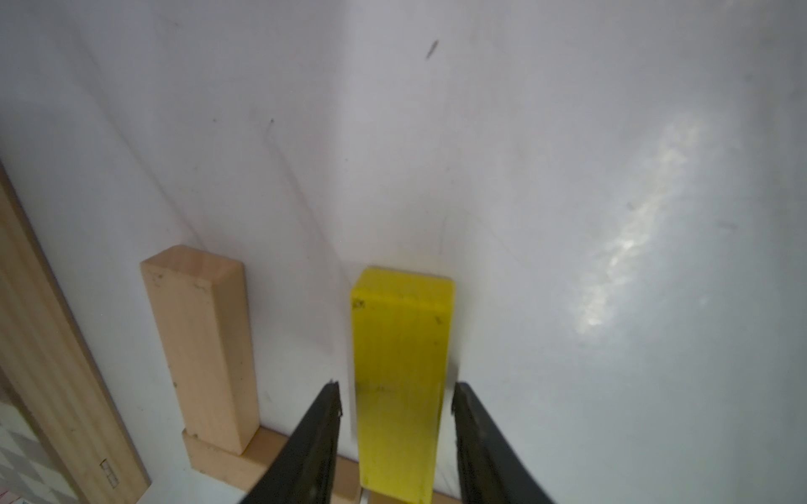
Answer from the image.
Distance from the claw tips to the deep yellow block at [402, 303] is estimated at 1.6 in.
